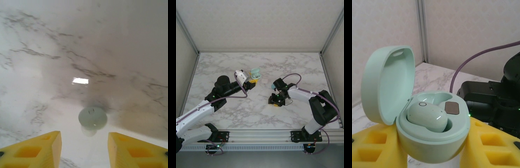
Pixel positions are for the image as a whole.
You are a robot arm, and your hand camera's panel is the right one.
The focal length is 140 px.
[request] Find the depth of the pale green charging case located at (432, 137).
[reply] 5.8 centimeters from the camera.
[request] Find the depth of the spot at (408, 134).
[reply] 6.1 centimeters from the camera.
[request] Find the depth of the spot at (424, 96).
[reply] 10.2 centimeters from the camera.
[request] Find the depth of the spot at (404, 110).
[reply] 7.9 centimeters from the camera.
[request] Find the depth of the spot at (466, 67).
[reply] 79.2 centimeters from the camera.
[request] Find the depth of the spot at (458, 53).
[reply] 78.1 centimeters from the camera.
